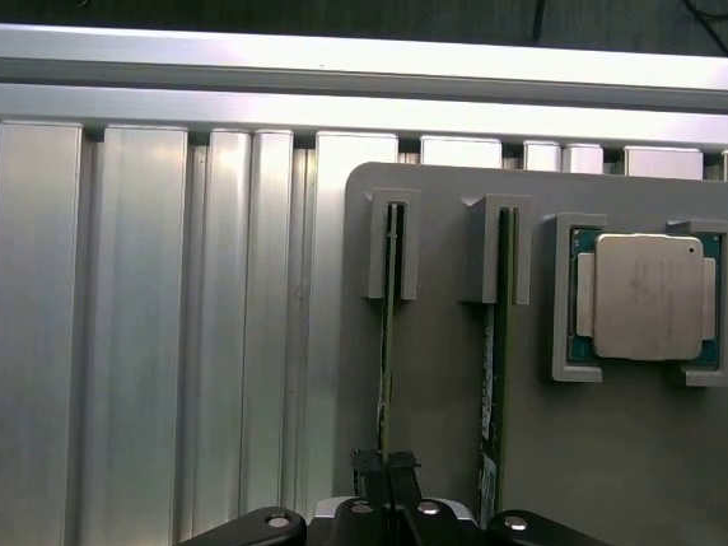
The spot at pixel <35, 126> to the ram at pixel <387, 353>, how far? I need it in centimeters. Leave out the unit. 15.6
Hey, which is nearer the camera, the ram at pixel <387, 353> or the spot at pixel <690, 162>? ram at pixel <387, 353>
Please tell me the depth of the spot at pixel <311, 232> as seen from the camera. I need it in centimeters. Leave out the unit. 19.1
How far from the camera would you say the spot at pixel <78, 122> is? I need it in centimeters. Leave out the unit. 18.8
